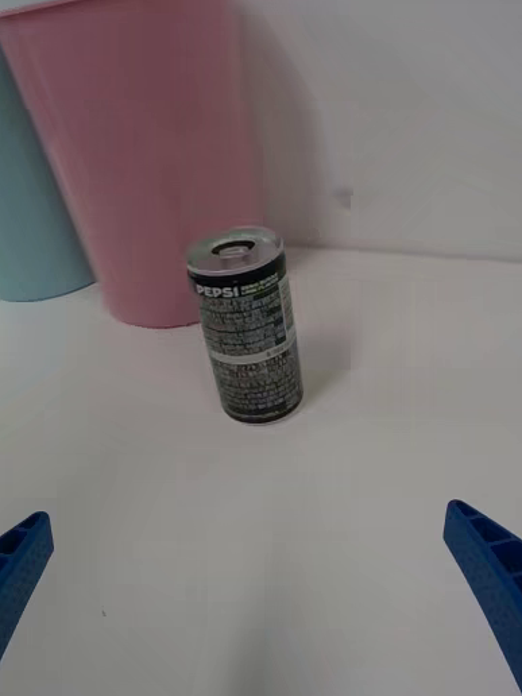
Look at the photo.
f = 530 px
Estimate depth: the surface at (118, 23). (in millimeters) 301mm
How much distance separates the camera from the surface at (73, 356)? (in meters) 0.41m
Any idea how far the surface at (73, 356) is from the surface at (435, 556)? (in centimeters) 30cm
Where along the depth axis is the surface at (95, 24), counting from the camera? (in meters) 0.30m
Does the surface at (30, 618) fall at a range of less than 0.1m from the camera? No
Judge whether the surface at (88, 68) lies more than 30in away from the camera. No
